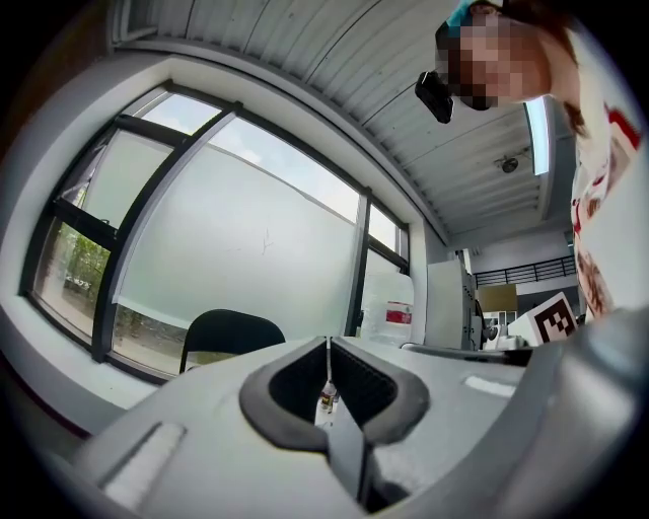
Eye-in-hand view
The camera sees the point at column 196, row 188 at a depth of 75.9 centimeters.
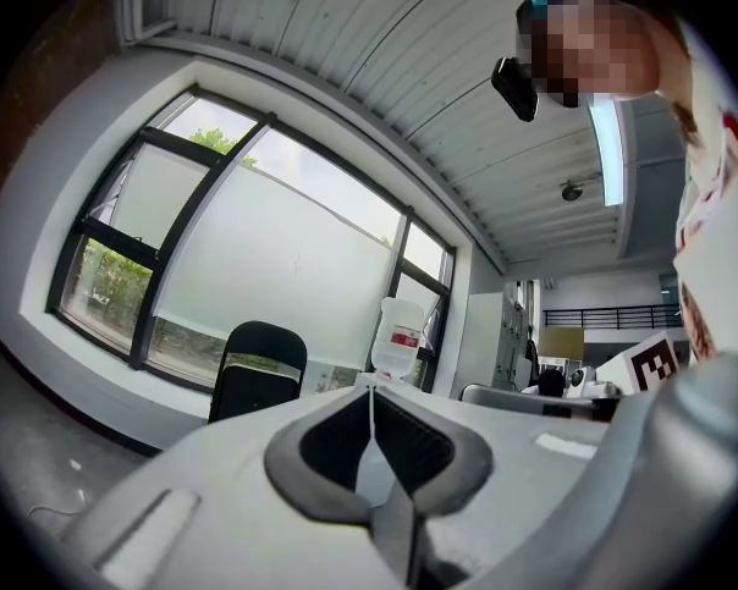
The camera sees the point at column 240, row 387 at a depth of 67.7 centimeters.
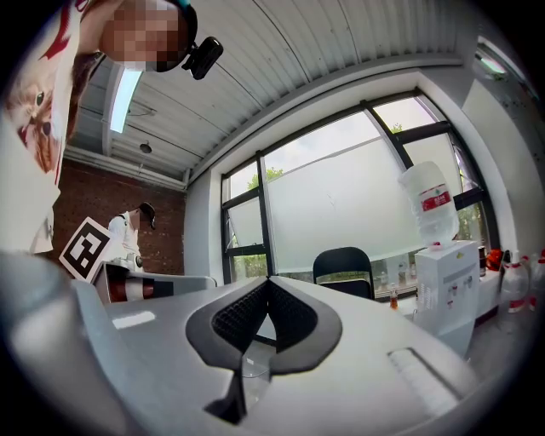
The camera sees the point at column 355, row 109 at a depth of 114.7 centimeters.
